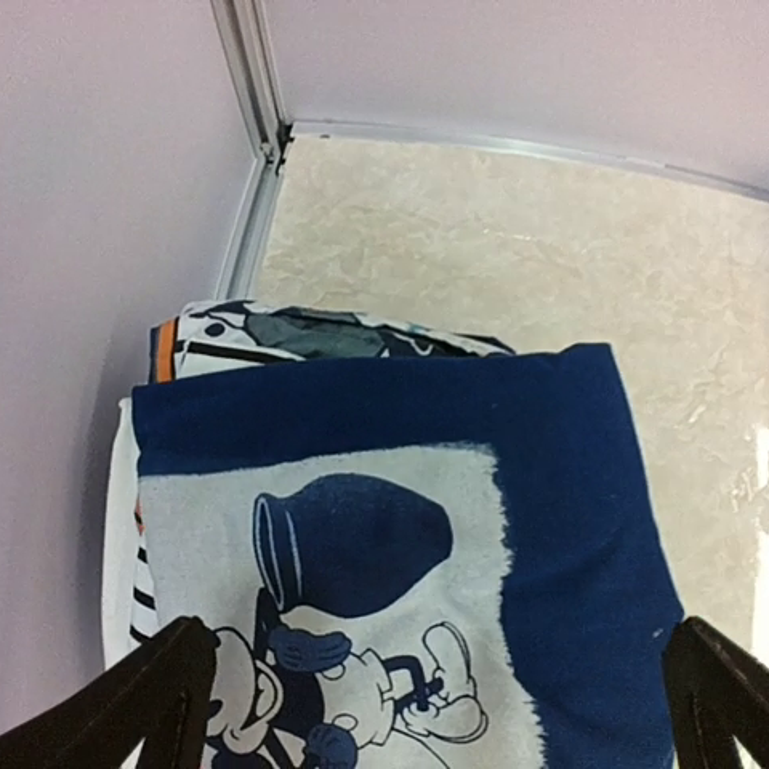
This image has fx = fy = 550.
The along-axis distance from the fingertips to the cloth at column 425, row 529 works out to 3.8 in.
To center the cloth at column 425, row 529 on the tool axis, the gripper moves 0.2 in left and 2.0 in down.
